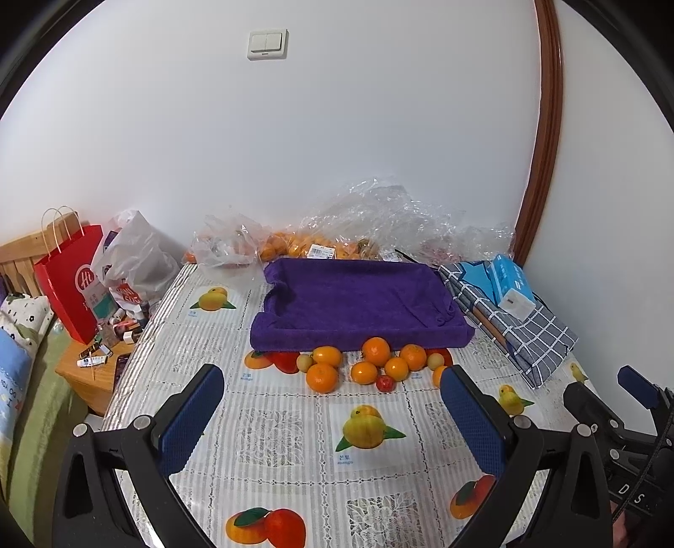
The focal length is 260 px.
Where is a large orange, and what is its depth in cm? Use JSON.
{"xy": [321, 375], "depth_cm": 32.0}
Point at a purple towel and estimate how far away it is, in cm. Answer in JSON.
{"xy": [335, 303], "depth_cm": 47.6}
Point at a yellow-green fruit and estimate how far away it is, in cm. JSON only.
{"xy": [211, 301], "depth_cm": 44.5}
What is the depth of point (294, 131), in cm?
51.7
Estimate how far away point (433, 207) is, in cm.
63.3
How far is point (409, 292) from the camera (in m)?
0.519
